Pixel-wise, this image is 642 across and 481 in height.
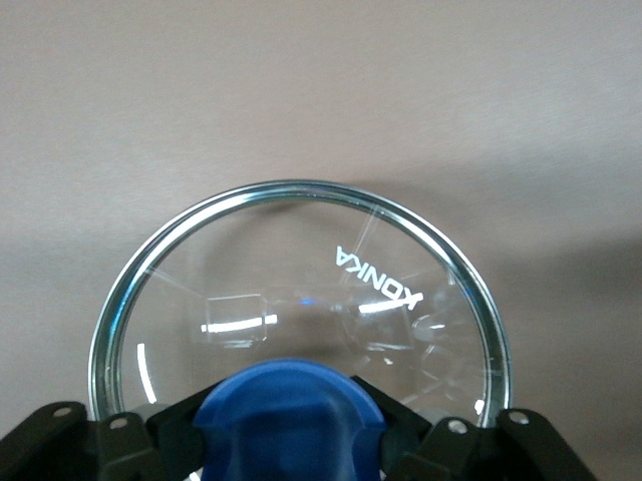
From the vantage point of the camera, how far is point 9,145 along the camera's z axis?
200mm

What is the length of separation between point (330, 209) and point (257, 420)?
0.364 ft

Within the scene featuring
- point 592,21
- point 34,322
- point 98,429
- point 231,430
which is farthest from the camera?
point 34,322

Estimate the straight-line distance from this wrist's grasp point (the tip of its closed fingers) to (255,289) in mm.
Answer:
64

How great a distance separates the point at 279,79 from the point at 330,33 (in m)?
0.034

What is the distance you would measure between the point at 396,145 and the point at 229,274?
0.110 metres

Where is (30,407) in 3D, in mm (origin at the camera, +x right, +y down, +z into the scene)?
(-165, 91, 216)

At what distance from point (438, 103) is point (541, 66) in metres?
0.053

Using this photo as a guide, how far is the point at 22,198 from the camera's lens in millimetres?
204

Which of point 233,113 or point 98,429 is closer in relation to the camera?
point 98,429

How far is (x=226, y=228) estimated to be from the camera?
0.204m

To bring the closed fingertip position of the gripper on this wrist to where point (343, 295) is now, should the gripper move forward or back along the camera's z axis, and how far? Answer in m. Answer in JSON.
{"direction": "forward", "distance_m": 0.048}

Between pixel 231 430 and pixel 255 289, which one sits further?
pixel 255 289

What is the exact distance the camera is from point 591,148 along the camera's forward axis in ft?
0.642

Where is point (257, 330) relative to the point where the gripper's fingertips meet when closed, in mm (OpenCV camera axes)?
(-26, -16, 48)

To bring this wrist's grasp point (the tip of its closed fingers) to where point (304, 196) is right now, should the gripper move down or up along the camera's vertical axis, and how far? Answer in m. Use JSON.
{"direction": "up", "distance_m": 0.084}

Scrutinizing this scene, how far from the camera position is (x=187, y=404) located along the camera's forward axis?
4.63 inches

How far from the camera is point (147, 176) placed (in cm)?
20.1

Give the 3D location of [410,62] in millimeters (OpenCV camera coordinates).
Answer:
(43, -91, 192)

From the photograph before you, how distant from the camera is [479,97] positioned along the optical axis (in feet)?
0.636

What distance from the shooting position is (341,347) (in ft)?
0.716

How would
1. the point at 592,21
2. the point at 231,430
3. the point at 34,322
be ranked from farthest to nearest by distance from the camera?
the point at 34,322
the point at 592,21
the point at 231,430

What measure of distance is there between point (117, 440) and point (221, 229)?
0.399ft

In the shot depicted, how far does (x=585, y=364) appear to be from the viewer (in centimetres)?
20.8

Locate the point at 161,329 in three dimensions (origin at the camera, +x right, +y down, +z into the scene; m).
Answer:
(-0.089, 0.046, 0.212)

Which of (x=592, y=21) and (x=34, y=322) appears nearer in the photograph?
(x=592, y=21)

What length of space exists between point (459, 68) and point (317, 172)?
8.8 centimetres
